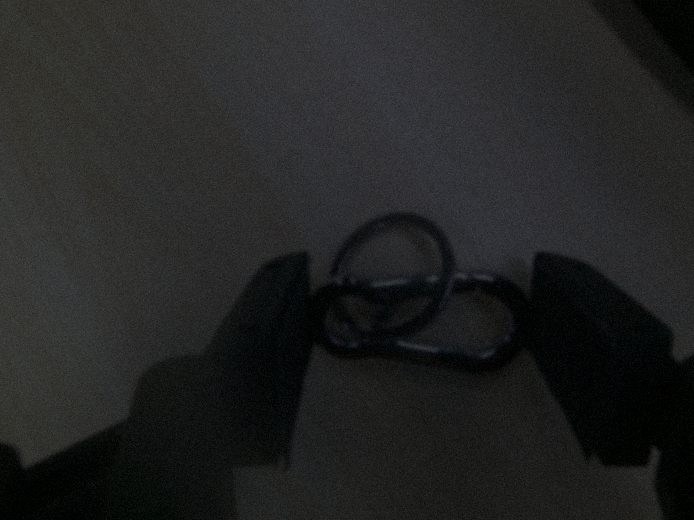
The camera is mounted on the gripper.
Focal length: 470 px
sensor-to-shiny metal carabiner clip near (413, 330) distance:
0.091 meters
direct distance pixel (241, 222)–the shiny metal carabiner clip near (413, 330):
0.053 meters
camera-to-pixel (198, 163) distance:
0.120 meters
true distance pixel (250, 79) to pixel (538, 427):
0.111 meters
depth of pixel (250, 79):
0.120 meters
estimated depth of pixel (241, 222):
0.119 meters
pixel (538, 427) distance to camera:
0.109 meters
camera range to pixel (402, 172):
0.115 meters
